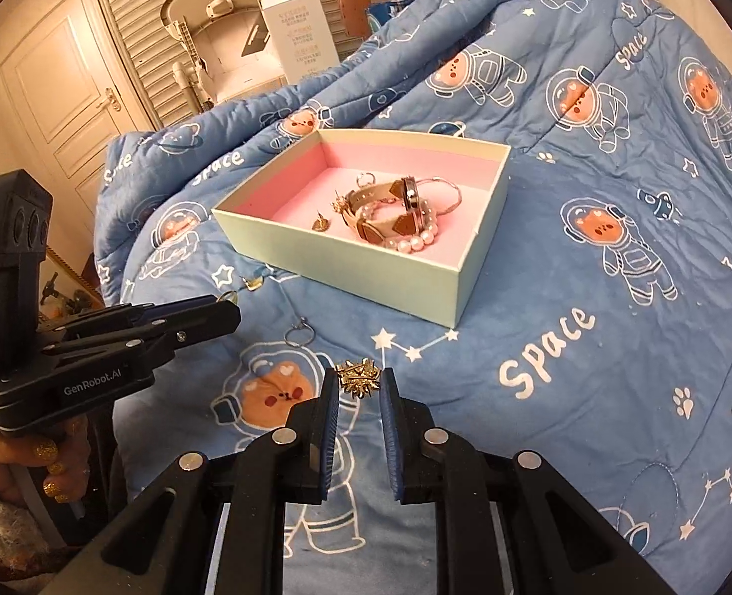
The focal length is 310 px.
Query: Please tell me the depth of pixel (412, 258) as seen from the camera. Use cm.
Result: around 14.5 centimetres
Query: Please tell me the depth of pixel (582, 182) as seen from the camera. Use cm.
Result: around 23.0 centimetres
Query: Please tell me the depth of pixel (95, 250) as seen from the camera. Use cm.
Result: around 30.2 centimetres
Query: Please tell me the depth of pixel (283, 435) as seen from the camera. Use cm.
Result: around 7.4 centimetres
Query: Please tell me the depth of pixel (290, 244) as seen from the camera. Use cm.
Result: around 19.3 centimetres
Query: Please tell me the depth of pixel (416, 88) as seen from the camera. Use cm.
Result: around 30.3 centimetres
